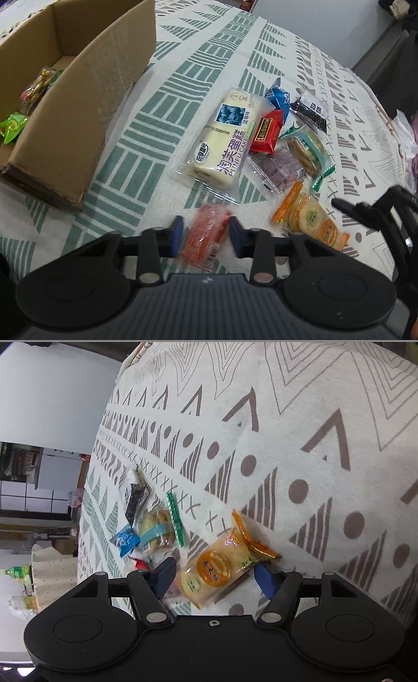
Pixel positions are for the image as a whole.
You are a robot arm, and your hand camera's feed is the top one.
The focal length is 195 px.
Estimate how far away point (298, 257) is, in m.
0.071
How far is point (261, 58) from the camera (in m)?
0.300
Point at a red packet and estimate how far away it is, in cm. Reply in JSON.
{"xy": [266, 132], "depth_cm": 19.5}
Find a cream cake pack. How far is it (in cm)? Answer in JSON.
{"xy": [224, 141], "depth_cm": 16.6}
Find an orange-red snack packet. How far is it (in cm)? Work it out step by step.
Location: (206, 235)
Endpoints: (190, 228), (223, 242)
Apparent span = sqrt((223 - 190)^2 + (242 - 228)^2) = 36 px
Real span ≈ 2.8 cm
Distance = focal length * real span / apparent span = 195 * 2.8 / 36 = 15.2 cm
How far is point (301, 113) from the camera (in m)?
0.244
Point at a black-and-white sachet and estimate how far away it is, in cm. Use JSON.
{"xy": [310, 111], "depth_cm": 23.8}
